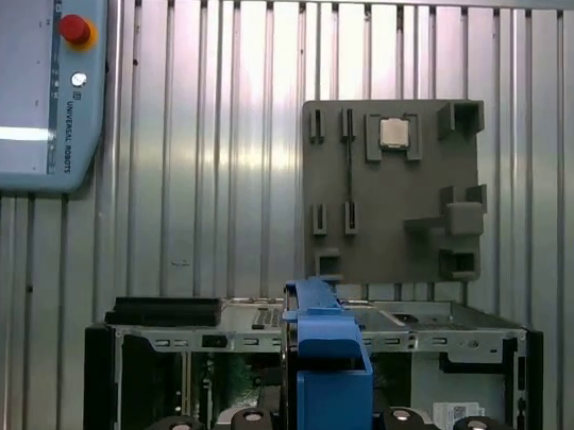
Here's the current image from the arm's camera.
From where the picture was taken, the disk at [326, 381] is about 0.122 m away.
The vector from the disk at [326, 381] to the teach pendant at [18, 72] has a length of 0.516 m.
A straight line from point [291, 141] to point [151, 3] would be 0.240 m long.
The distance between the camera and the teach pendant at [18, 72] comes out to 0.475 m.
